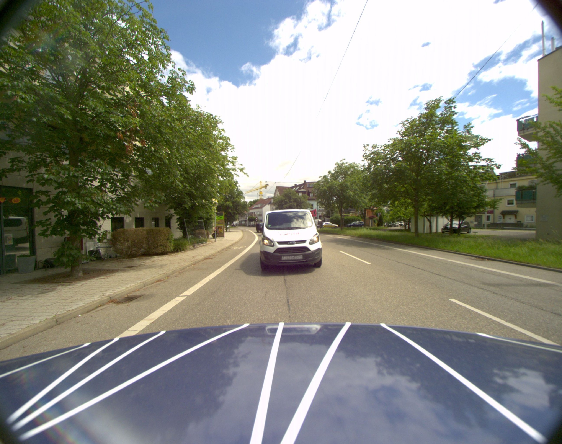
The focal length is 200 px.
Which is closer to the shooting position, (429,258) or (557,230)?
(429,258)

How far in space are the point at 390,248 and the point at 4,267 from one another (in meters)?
16.1

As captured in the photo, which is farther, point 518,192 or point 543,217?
point 518,192

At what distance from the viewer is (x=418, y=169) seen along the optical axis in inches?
499

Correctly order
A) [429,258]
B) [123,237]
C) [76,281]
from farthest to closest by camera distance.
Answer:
1. [123,237]
2. [429,258]
3. [76,281]

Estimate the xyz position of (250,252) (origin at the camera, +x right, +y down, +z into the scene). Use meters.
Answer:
(-1.84, 1.62, 11.36)

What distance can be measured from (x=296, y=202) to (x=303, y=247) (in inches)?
1519

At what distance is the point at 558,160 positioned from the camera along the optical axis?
34.2ft

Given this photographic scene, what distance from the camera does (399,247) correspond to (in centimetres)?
1184

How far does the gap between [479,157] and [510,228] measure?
28725mm

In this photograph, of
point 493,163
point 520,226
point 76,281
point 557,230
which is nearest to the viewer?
point 76,281

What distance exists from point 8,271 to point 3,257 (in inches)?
20.6

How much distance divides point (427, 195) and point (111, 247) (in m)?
18.7

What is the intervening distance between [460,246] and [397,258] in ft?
13.1

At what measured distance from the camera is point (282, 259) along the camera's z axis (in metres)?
5.55

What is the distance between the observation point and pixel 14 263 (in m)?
6.64

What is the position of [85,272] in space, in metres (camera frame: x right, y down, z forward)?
(-7.27, 1.79, 7.30)

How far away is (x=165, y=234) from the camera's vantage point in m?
10.1

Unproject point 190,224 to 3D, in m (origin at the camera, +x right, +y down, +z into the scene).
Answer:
(-6.52, 0.02, 14.03)

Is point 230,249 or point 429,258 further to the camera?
point 230,249

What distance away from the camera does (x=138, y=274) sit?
7124 mm

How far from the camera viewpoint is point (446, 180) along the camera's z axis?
36.5 ft

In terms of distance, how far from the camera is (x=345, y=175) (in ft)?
80.0
